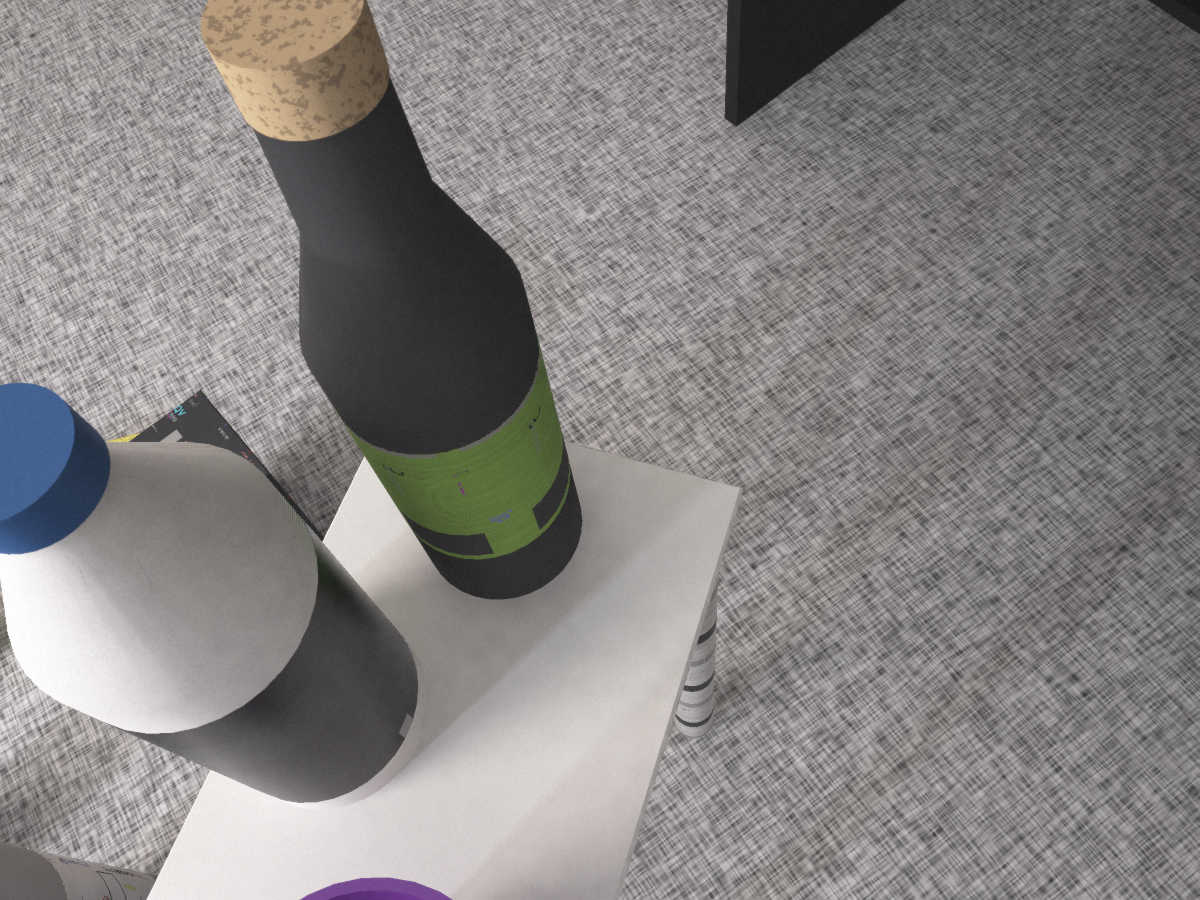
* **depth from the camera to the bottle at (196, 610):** 218mm
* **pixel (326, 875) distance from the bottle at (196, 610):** 156mm
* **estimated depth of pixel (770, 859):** 594mm
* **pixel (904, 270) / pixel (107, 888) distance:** 656mm
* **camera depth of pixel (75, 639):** 212mm
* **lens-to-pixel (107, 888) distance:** 515mm
